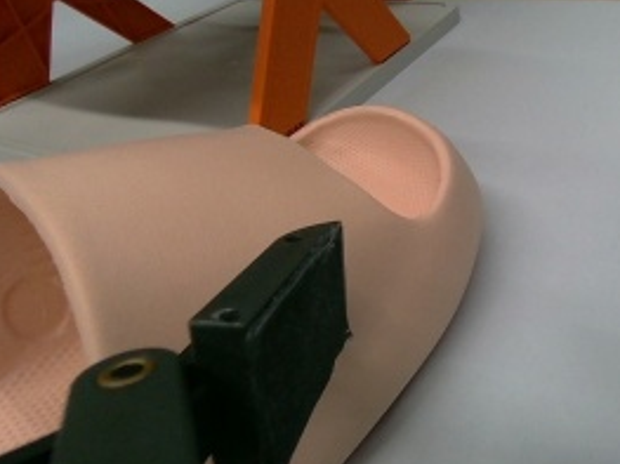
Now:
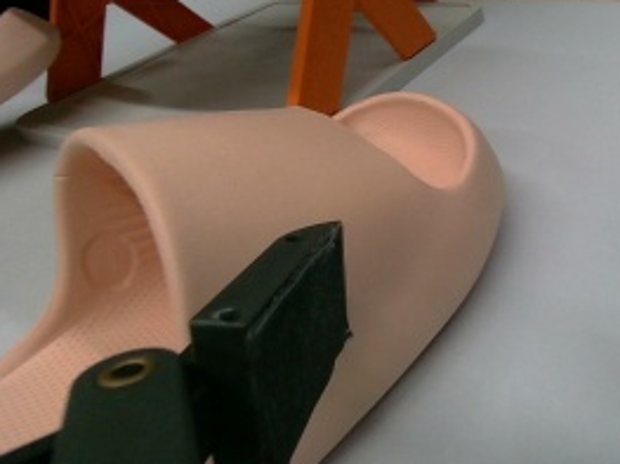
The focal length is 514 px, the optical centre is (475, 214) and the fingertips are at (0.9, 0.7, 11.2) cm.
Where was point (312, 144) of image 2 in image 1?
[267, 170]
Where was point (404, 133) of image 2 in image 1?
[374, 150]
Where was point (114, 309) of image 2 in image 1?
[44, 361]
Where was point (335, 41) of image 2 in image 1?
[300, 47]
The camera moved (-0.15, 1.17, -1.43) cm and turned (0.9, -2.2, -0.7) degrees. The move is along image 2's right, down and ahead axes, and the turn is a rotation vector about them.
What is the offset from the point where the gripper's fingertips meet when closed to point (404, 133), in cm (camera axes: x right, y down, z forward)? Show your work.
Match in image 1: (374, 150)
Lens distortion: small
Without the rotation = (374, 150) rotated by (-0.9, 2.2, 0.7) degrees = (395, 157)
Parallax in y = 157 − 133 = 24 px
Pixels from centre = 157 − 214 = -57 px
Depth = (focal length × move down − pixels from centre × move ahead) ÷ parallax = (514 × 1.17 − (-57) × (-1.43)) ÷ 24 = (601.38 − 81.51) ÷ 24 = 519.87 ÷ 24 = 21.7 cm
Right of the camera = (x − centre x) × depth ÷ focal length = (404 − 475) × 21.7 ÷ 514 = -3.0 cm
Down from the camera = (y − centre y) × depth ÷ focal length = (133 − 214) × 21.7 ÷ 514 = -3.4 cm
From the fingertips = (right, down, depth) − fingertips = (-3.0, -3.4, 21.7) − (0.9, 0.7, 11.2) = (-3.9, -4.1, 10.5) cm
Between the fingers? no
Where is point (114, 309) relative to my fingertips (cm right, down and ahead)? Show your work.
Match in image 1: (44, 361)
Lens distortion: small
Without the rotation = (44, 361) rotated by (-0.9, 2.2, 0.7) degrees = (73, 360)
Parallax in y = 360 − 309 = 51 px
Pixels from centre = 360 − 214 = 146 px
Depth = (focal length × move down − pixels from centre × move ahead) ÷ parallax = (514 × 1.17 − 146 × (-1.43)) ÷ 51 = (601.38 − (-208.78)) ÷ 51 = 810.16 ÷ 51 = 15.9 cm
Right of the camera = (x − centre x) × depth ÷ focal length = (114 − 475) × 15.9 ÷ 514 = -11.2 cm
Down from the camera = (y − centre y) × depth ÷ focal length = (309 − 214) × 15.9 ÷ 514 = 2.9 cm
From the fingertips = (right, down, depth) − fingertips = (-11.2, 2.9, 15.9) − (0.9, 0.7, 11.2) = (-12.1, 2.2, 4.7) cm
Between the fingers? no
